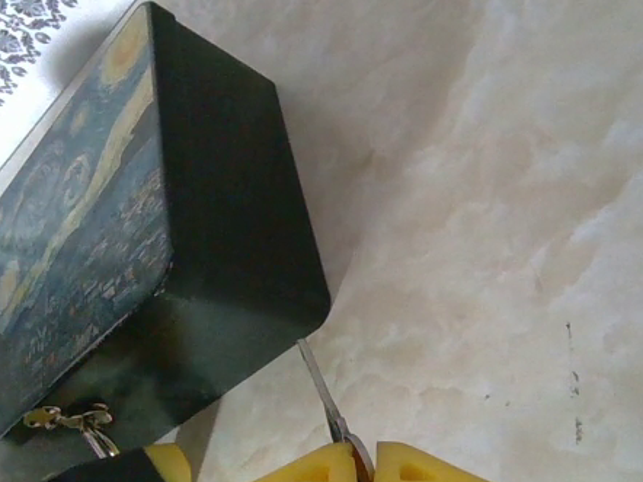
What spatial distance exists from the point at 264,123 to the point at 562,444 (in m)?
0.22

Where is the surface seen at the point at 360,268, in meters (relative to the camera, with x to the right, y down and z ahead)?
(0.018, 0.013, 0.260)

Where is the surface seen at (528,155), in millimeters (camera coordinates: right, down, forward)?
(79, -33, 214)

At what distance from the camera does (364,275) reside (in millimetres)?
256

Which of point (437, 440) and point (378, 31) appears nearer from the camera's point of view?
point (437, 440)

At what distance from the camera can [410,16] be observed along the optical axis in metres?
0.28

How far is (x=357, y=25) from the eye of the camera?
0.31 m

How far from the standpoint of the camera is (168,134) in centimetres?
24.7

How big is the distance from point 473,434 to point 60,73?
637 millimetres

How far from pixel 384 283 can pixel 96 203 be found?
0.452 ft

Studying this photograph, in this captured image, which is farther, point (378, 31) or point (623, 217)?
point (378, 31)

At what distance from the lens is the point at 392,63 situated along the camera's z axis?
11.18 inches

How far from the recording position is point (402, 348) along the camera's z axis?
0.23 meters

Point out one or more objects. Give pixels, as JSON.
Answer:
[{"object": "key", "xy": [323, 393]}]

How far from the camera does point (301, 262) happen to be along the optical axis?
0.27 meters

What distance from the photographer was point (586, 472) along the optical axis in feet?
0.55

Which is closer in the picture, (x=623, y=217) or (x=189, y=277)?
(x=623, y=217)

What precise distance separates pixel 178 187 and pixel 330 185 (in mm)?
85
